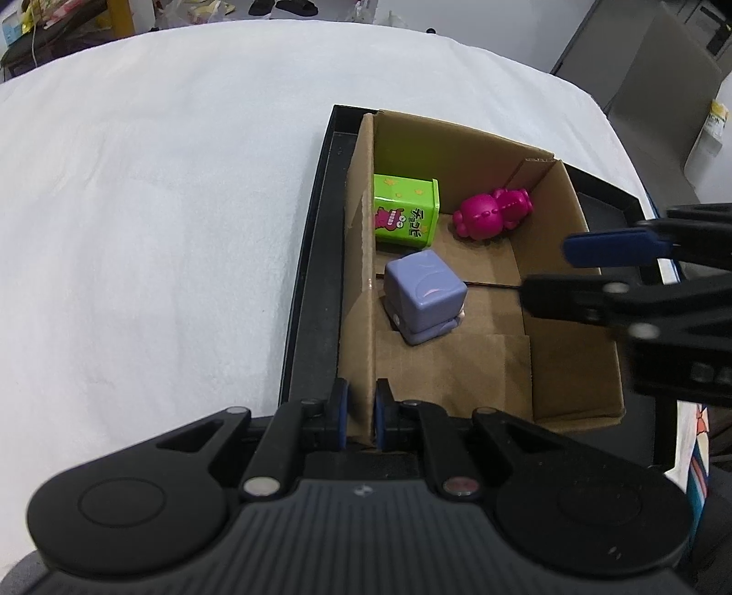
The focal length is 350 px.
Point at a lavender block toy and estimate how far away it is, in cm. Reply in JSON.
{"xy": [425, 296], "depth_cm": 20.6}
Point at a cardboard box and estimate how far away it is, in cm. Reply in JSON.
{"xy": [550, 372], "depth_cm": 21.8}
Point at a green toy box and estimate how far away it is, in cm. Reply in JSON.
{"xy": [405, 203], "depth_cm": 22.8}
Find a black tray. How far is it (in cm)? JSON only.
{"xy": [306, 370], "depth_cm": 23.8}
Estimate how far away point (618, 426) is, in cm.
26.5
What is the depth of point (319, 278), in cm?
26.6
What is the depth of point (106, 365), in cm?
21.5
